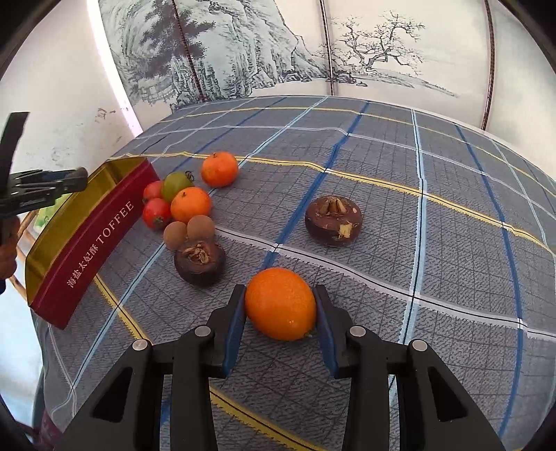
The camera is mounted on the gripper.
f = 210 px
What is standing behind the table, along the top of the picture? A painted folding screen
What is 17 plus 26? 43
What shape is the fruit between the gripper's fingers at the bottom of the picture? Round, like a ball
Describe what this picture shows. A robot gripper holds an orange fruit over a table with a dark checked cloth, with more fruit and a dark red box nearby and another gripper at the left.
Please verify whether the lens is less than 20 centimetres from point (269, 375). Write 1 for yes and 0 for no. 1
